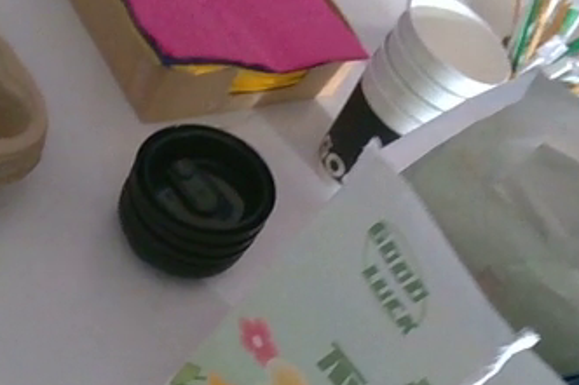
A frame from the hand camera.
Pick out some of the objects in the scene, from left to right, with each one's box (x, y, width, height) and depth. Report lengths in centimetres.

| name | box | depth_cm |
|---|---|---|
| black cup lid | [119, 192, 125, 87] | 42.2 |
| black cup lid | [131, 125, 145, 114] | 44.3 |
| paper cup | [321, 49, 120, 130] | 49.7 |
| paper cup | [382, 28, 84, 83] | 47.0 |

